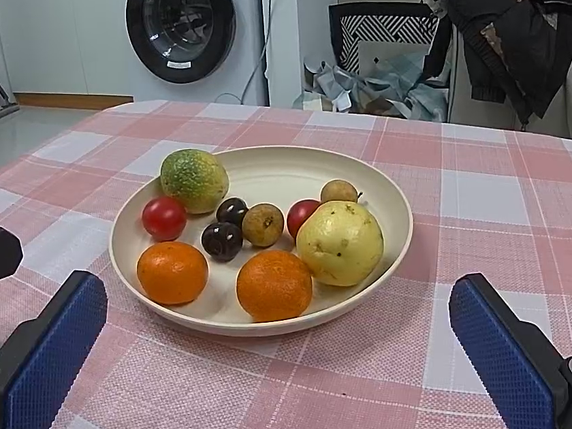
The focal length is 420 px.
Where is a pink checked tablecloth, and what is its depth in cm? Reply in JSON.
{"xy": [498, 203], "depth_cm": 29.2}
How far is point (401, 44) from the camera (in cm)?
167.0
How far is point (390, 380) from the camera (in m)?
0.172
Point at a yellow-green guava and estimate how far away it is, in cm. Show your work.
Pixel: (339, 244)
Edge pixels: (308, 266), (375, 218)
Span in pixels = √((375 − 308)² + (266 − 218)²) = 82 px
True span ≈ 4.2 cm
Depth = focal length × true span ÷ span in pixels = 420 × 4.2 ÷ 82 = 21.5 cm
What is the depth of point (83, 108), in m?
1.912
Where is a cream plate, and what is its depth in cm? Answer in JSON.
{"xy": [259, 162], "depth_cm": 34.2}
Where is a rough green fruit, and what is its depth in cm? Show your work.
Pixel: (193, 180)
Edge pixels: (177, 200), (213, 155)
Span in pixels = √((213 − 177)² + (200 − 155)²) = 58 px
True span ≈ 4.1 cm
Depth = focal length × true span ÷ span in pixels = 420 × 4.1 ÷ 58 = 29.7 cm
